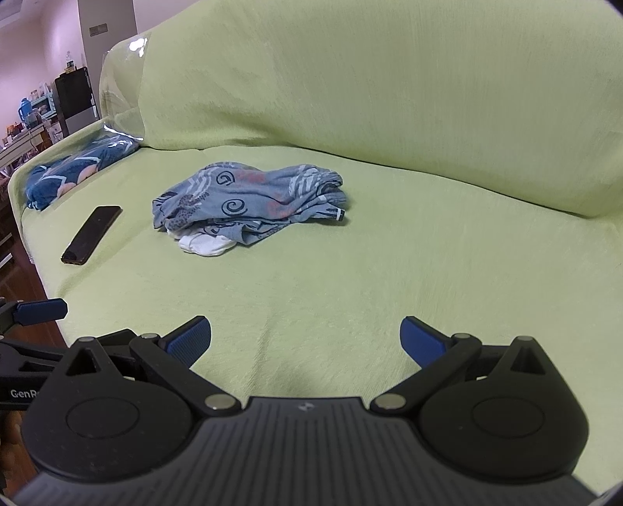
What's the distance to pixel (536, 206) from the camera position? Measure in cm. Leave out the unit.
37.9
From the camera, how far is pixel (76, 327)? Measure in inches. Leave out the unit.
11.5
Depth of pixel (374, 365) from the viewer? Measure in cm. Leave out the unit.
22.6
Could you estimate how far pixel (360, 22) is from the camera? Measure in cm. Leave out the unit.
35.5
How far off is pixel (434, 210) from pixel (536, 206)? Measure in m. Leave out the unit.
0.207
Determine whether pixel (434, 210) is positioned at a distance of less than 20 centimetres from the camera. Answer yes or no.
No.
